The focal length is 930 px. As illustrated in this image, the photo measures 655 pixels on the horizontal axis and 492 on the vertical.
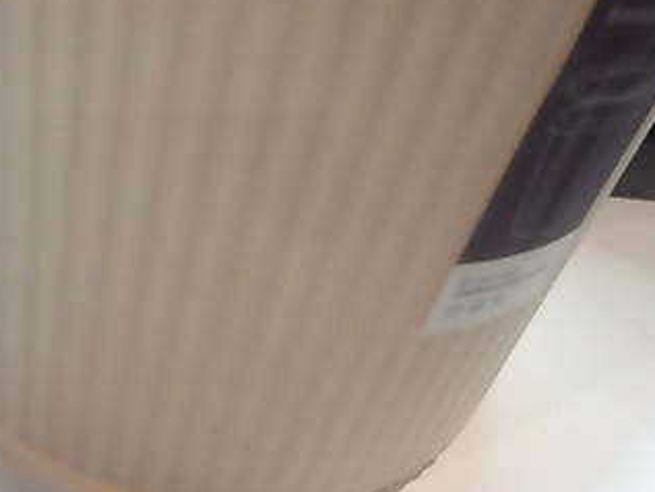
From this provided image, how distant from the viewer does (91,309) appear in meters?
0.211

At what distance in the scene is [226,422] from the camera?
0.228m

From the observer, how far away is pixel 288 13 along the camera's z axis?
15.8 cm

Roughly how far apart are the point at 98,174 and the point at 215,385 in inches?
2.36

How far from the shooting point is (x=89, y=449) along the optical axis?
0.797 ft

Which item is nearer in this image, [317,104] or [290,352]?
[317,104]

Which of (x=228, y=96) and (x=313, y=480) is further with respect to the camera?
(x=313, y=480)

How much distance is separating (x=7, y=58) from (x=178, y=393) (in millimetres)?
87

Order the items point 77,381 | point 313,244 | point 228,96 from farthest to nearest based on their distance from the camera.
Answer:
point 77,381 > point 313,244 > point 228,96

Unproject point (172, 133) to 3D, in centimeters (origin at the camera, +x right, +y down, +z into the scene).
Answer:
(-2.9, -2.1, 17.7)

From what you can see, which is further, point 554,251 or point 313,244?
point 554,251

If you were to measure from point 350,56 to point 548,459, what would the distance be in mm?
186

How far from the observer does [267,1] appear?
0.157 meters

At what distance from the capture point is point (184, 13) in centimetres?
16.1

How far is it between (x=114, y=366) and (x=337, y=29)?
0.103 meters

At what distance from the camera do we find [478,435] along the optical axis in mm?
305

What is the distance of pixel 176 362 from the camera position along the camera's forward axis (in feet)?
0.706

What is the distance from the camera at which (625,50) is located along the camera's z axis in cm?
18.3

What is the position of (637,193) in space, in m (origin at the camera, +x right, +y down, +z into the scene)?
(0.152, -0.026, 0.466)

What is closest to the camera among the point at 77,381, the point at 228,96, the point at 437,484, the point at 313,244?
the point at 228,96

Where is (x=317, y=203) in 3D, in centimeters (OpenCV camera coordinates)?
(-0.2, -0.8, 18.5)

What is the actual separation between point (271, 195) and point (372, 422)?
3.25 inches
